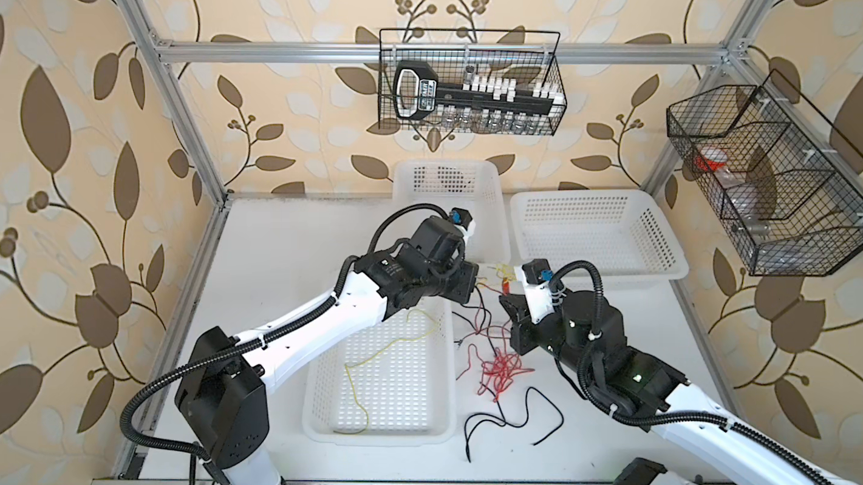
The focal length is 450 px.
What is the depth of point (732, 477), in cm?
47.9
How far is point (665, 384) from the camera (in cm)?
54.5
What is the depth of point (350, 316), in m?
0.523
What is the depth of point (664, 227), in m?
1.028
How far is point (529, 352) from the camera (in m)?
0.688
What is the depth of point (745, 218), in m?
0.746
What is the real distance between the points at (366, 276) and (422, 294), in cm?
9.1
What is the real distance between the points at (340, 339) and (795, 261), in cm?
67.0
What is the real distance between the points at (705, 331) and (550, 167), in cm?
52.7
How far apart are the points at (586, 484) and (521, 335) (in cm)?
34.1
